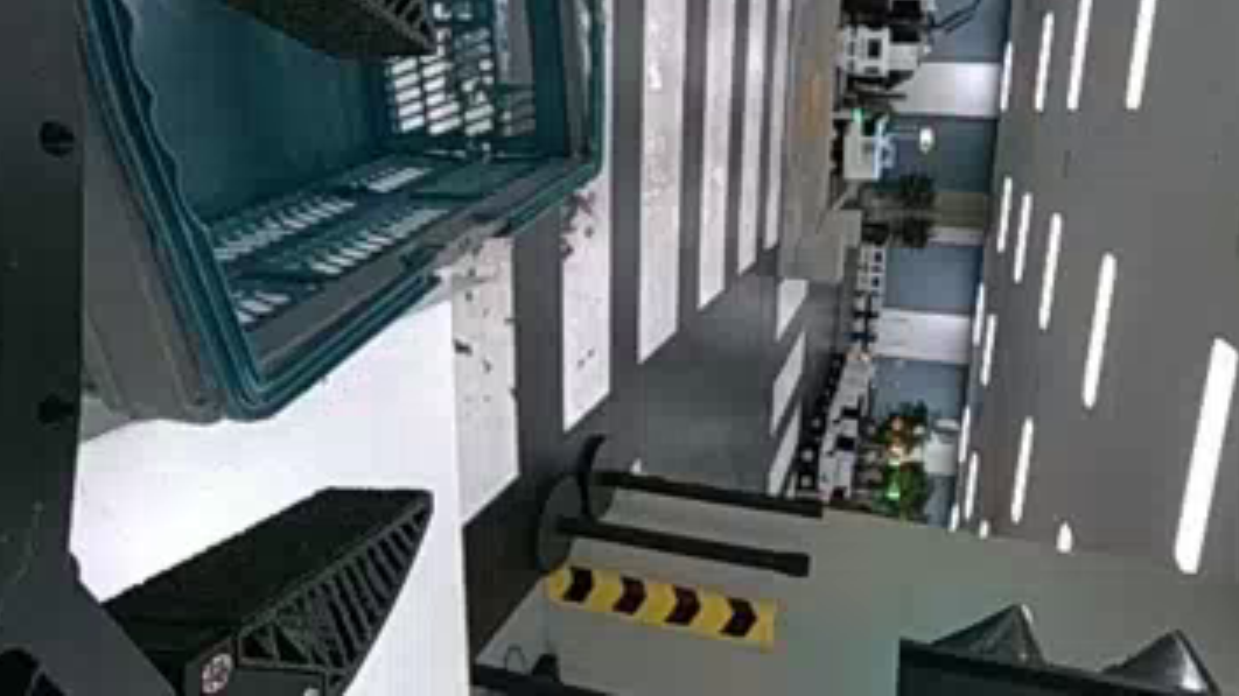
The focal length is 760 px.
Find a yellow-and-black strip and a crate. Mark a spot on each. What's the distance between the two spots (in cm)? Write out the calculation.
Yellow-and-black strip: pixel (698, 613), depth: about 248.8 cm
Crate: pixel (302, 176), depth: about 44.6 cm
Difference across the image: about 119.5 cm
Depth difference = 248.8 - 44.6 = 204.2 cm
Distance = sqrt(difference across the image^2 + depth difference^2) = sqrt(119.5^2 + 204.2^2) = 236.6 cm
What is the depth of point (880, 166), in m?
9.370
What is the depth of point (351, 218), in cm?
40.2
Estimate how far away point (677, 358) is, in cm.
390.5
